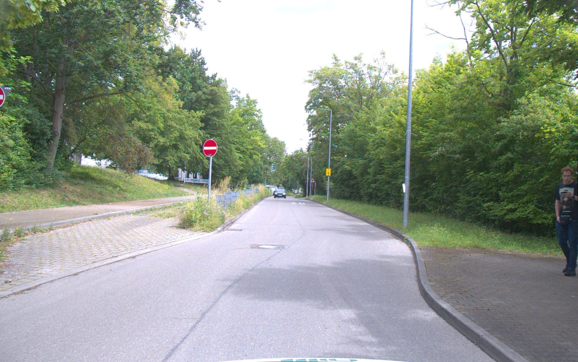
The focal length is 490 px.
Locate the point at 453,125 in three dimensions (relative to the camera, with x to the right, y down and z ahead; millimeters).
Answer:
(5983, -1870, 18154)

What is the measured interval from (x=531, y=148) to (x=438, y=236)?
3.96 m

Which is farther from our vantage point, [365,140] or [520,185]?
[365,140]

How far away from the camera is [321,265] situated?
30.5 ft

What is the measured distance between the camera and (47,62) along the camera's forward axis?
67.6ft

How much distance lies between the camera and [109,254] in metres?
9.52

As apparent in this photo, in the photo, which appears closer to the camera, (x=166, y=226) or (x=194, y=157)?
(x=166, y=226)

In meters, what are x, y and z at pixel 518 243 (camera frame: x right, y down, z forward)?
(5.67, 1.58, 12.25)

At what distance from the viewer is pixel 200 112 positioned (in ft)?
223

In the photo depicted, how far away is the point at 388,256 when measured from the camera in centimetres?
1066

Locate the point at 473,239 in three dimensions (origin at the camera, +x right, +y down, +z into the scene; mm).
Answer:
(4569, 1494, 12312)

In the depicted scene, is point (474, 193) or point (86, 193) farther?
point (86, 193)

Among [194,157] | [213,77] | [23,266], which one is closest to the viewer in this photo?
[23,266]

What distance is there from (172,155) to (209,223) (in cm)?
3966

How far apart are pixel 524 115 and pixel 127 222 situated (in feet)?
41.7

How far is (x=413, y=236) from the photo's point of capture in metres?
14.2

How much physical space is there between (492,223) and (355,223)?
5.74 m

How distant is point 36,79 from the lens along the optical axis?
82.4 ft

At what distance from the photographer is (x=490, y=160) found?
50.3ft

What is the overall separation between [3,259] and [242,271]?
4103mm

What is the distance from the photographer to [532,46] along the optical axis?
8738 millimetres

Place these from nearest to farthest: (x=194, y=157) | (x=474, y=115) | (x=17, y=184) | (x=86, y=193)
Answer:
(x=474, y=115) → (x=17, y=184) → (x=86, y=193) → (x=194, y=157)

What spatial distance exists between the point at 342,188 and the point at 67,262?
37.3 metres
